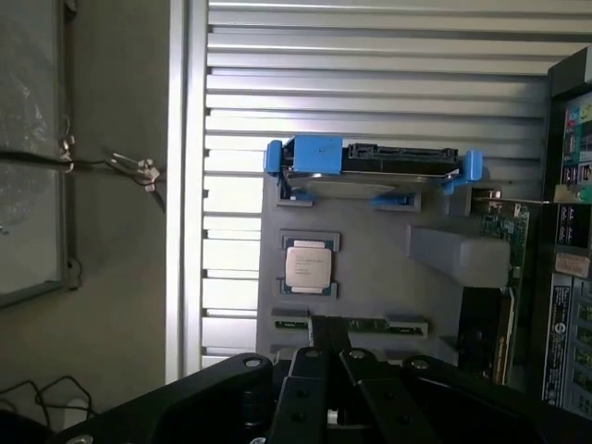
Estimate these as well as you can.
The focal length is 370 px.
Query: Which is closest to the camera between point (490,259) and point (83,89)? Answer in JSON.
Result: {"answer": "point (490,259)"}
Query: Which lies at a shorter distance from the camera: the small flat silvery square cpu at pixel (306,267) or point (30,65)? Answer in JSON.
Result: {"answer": "small flat silvery square cpu at pixel (306,267)"}
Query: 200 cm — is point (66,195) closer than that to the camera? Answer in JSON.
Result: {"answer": true}
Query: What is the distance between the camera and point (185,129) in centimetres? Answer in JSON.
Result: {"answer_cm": 36.1}
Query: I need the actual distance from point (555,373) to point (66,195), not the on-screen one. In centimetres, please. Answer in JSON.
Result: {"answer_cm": 133.2}
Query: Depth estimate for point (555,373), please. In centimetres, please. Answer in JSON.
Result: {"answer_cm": 34.2}
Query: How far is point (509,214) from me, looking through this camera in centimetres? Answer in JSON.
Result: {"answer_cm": 28.2}
